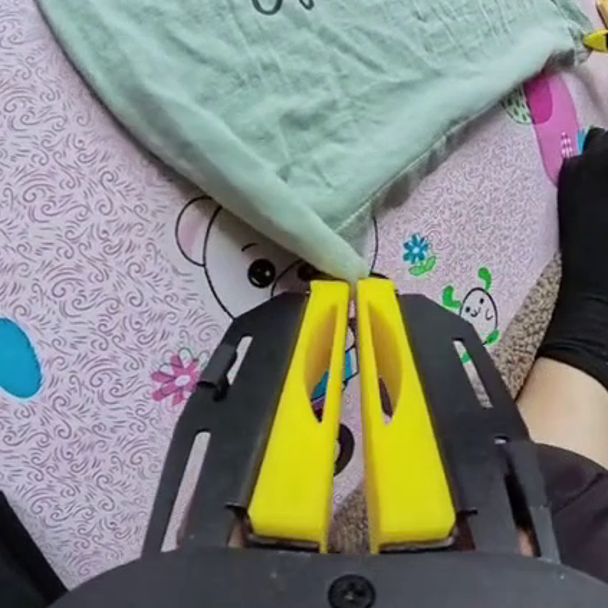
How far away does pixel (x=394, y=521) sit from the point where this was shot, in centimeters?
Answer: About 6.3 cm from the camera.
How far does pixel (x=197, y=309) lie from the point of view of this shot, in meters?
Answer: It's about 0.189 m away.
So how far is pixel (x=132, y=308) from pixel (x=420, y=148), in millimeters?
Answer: Roughly 189 mm.
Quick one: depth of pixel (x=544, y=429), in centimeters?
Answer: The camera is 24.4 cm from pixel (x=544, y=429).
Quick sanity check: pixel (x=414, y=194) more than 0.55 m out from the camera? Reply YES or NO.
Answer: NO.
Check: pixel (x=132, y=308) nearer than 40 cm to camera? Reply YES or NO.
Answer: YES.
